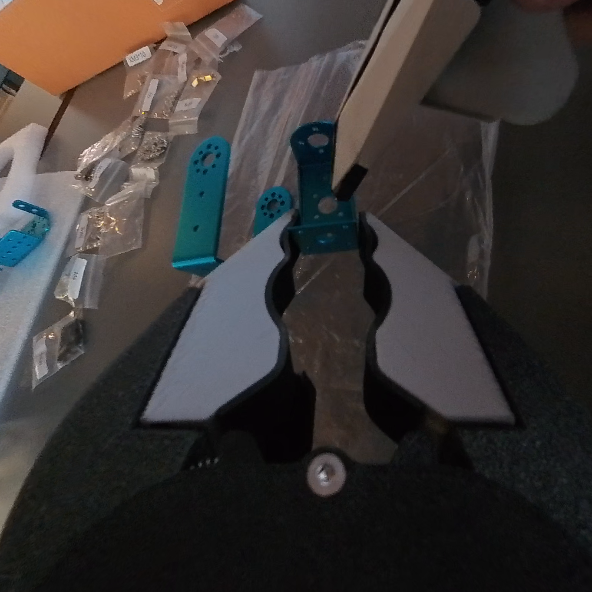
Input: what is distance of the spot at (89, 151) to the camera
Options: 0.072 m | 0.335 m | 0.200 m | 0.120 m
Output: 0.335 m
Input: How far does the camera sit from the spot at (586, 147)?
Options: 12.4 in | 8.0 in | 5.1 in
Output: 5.1 in
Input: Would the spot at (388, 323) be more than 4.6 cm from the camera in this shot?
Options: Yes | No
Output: Yes
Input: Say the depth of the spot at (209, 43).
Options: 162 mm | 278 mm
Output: 278 mm
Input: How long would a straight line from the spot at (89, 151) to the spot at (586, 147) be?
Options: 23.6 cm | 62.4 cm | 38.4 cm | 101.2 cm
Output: 38.4 cm
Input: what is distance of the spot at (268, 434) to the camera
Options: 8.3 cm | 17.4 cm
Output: 17.4 cm
